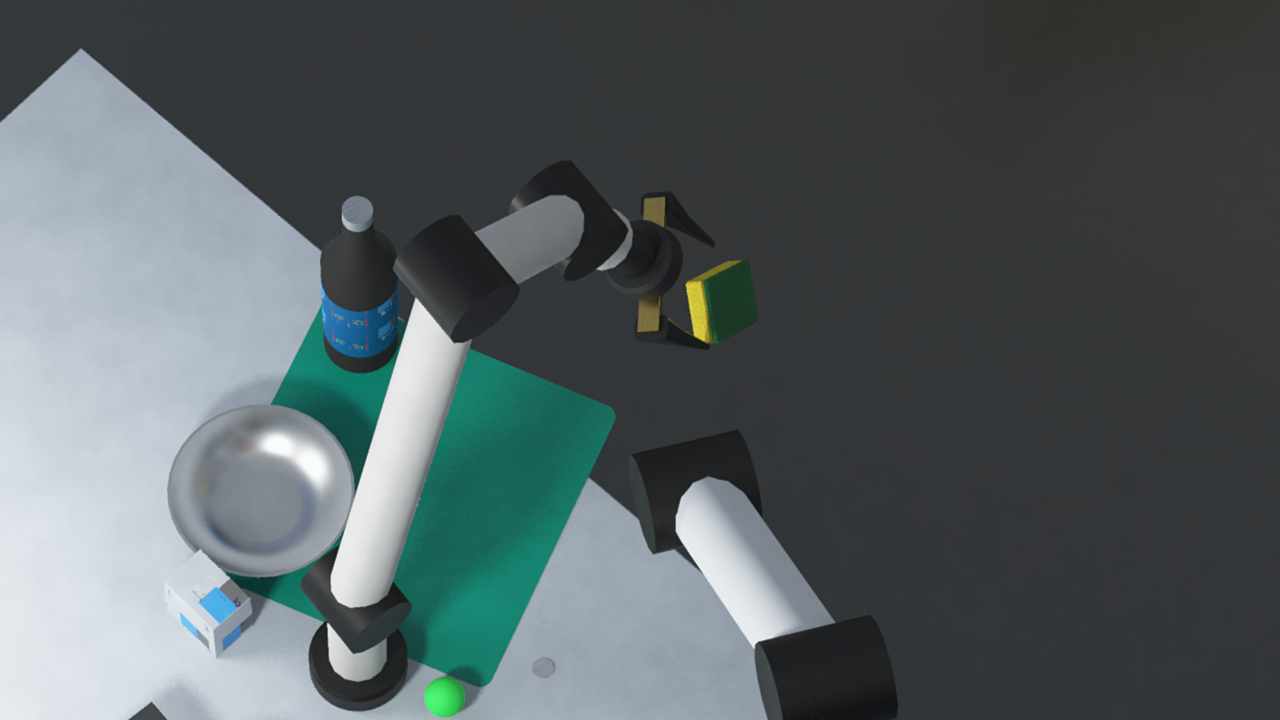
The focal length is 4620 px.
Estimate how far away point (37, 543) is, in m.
4.592
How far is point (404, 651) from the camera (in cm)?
452.6
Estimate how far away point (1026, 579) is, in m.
5.430
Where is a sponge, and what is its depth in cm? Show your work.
Pixel: (722, 301)
Edges: (716, 267), (728, 337)
Apparent span = sqrt((728 - 716)**2 + (337 - 267)**2) = 71 px
Actual span ~ 6.8 cm
Distance = focal length * actual span / apparent span = 4620 * 6.8 / 71 = 442.5 cm
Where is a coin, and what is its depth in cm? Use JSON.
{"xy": [542, 668], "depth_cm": 455.9}
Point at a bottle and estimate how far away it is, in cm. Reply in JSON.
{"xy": [359, 292], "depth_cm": 450.9}
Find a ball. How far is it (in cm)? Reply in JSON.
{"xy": [444, 697], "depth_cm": 450.4}
